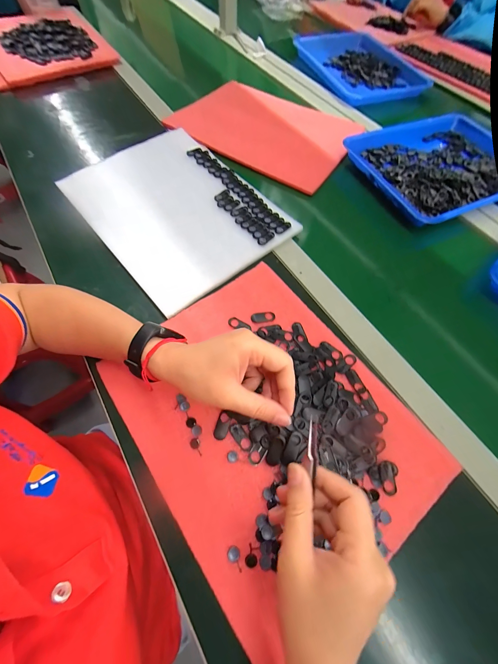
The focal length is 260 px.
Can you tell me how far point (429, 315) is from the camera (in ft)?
2.502

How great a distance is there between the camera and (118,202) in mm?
449

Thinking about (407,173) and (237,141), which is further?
(237,141)

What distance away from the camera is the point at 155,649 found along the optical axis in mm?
315

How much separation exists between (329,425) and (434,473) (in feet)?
0.394

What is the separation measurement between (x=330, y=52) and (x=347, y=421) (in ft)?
3.497

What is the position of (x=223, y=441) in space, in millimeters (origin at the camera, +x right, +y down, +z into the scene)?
(-27, 117, 275)

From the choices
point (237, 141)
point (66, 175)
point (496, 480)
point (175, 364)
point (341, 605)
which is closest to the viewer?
point (341, 605)

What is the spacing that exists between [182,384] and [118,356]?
123 mm

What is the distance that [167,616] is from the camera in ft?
1.064

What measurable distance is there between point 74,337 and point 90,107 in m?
0.671

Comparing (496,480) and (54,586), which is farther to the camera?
(496,480)

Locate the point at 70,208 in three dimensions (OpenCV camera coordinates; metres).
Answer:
(-0.299, -0.207, 0.428)

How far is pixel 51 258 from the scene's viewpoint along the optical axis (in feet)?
1.229

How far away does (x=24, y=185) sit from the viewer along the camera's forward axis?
42.7 centimetres

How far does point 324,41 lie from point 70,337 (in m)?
1.081

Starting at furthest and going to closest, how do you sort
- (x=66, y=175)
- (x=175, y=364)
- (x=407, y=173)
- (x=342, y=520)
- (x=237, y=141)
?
(x=237, y=141)
(x=407, y=173)
(x=66, y=175)
(x=175, y=364)
(x=342, y=520)

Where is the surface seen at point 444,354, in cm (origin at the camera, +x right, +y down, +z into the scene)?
(56.2, 6.4, 73.4)

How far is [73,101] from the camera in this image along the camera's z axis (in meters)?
0.616

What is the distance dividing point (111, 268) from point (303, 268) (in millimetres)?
289

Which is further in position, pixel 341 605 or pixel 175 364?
pixel 175 364

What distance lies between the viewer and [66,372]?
0.818 metres

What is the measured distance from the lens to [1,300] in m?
0.249
